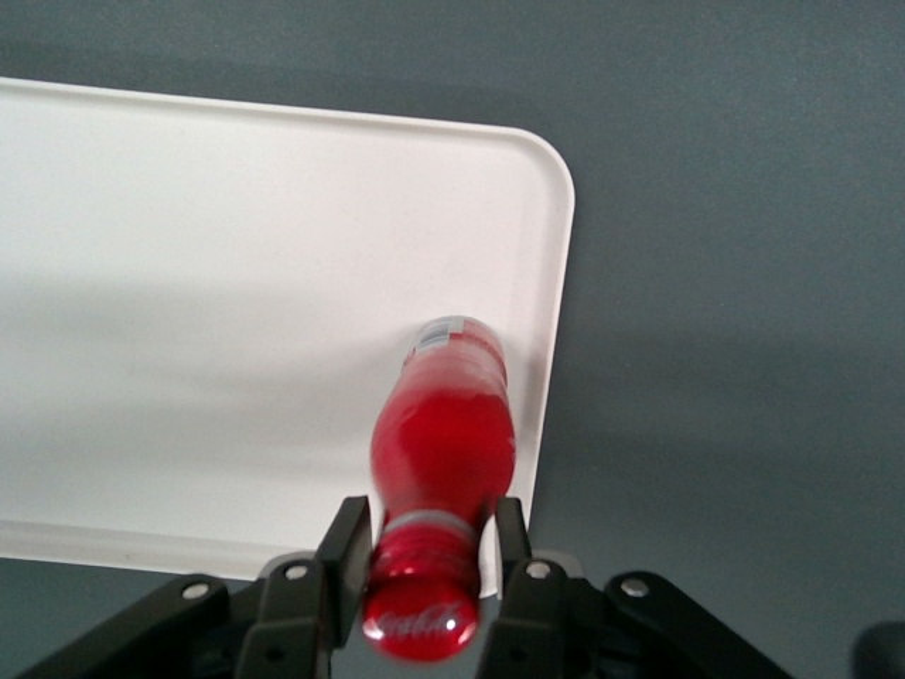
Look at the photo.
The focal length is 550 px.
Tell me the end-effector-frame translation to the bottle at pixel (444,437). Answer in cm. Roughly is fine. right 1, up 2, forward 1
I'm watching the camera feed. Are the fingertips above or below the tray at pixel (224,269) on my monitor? below
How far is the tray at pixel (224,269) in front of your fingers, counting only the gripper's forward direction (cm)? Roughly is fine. 14
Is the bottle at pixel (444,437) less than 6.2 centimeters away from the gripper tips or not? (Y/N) Y
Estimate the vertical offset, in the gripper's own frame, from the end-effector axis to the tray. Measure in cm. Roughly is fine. up 7
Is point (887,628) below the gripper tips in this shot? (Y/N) Y
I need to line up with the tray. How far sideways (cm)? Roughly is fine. left 12
